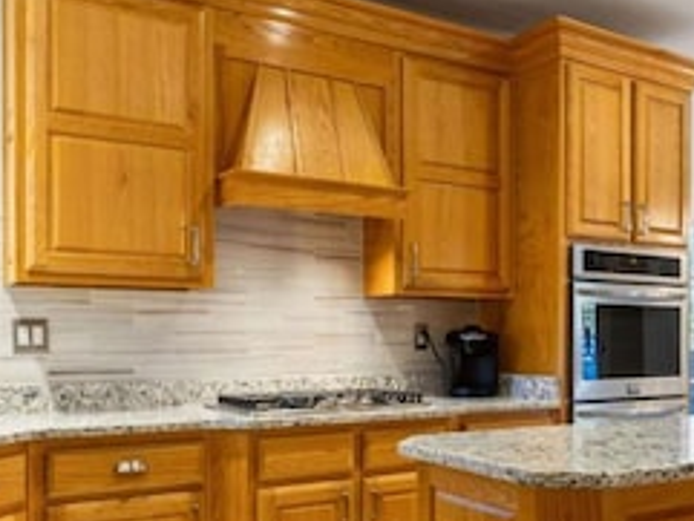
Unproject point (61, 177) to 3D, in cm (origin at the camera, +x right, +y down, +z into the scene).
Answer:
(-91, -26, 305)

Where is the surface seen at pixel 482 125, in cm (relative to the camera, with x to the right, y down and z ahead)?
(62, -59, 386)

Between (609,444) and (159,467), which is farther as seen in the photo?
(159,467)

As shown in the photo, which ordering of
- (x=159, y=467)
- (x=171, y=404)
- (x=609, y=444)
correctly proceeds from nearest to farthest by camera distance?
(x=609, y=444), (x=159, y=467), (x=171, y=404)

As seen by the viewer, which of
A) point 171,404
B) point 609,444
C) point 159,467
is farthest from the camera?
point 171,404

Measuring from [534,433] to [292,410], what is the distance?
3.73ft

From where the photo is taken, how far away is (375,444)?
3123 millimetres

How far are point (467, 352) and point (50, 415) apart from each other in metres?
1.69

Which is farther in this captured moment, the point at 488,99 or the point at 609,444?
the point at 488,99

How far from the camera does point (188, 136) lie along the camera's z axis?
3.24 metres

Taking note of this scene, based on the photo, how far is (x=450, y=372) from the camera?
3.92m

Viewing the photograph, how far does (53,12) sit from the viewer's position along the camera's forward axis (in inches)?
122

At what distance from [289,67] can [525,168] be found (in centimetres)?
112

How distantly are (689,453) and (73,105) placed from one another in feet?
7.50

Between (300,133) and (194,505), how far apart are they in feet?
4.63

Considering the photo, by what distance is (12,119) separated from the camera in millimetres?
3123

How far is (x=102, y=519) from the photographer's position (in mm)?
2764

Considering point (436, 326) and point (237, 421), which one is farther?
point (436, 326)

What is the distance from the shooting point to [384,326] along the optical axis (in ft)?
12.8

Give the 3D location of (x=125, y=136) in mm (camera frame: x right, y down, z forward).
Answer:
(-728, -405, 3140)

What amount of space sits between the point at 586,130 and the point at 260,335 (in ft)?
5.41

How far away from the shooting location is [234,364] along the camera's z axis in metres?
3.56

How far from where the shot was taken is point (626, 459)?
1692 mm
